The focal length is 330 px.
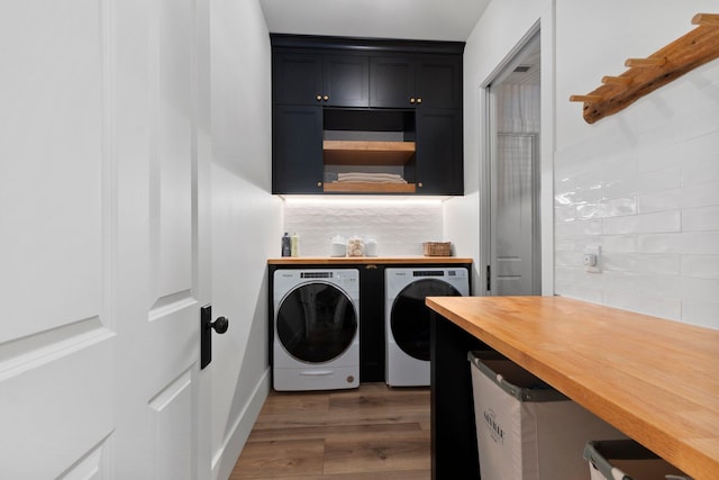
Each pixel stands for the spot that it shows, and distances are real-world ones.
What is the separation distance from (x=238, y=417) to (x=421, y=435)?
3.42 feet

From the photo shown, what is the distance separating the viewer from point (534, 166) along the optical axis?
277 cm

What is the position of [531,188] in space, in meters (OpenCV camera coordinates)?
(1.45, -0.44, 2.77)

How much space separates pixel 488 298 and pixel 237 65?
1757 mm

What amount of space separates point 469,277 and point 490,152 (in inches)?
38.9

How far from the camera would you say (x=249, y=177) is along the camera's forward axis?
2039 mm

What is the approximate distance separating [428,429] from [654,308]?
1383mm

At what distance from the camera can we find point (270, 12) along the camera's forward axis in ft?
8.13

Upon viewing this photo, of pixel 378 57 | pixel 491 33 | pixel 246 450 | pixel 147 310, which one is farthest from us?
pixel 378 57

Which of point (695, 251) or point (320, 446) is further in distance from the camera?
point (320, 446)

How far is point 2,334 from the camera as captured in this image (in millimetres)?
349

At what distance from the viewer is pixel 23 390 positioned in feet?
1.22

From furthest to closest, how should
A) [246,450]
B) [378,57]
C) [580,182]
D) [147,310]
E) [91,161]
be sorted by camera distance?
[378,57] > [246,450] > [580,182] > [147,310] > [91,161]

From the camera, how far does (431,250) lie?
3012 mm

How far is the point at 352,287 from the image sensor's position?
2.55m

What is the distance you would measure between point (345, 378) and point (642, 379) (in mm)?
2190

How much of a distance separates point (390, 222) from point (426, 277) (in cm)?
82

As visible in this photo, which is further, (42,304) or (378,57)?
(378,57)

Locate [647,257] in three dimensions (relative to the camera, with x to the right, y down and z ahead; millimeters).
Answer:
(1004, 63, 1145)

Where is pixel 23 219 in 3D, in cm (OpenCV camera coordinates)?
(-39, -2, 38)

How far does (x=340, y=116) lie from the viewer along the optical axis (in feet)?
9.78

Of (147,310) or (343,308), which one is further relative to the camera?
(343,308)

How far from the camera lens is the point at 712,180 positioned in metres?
0.94
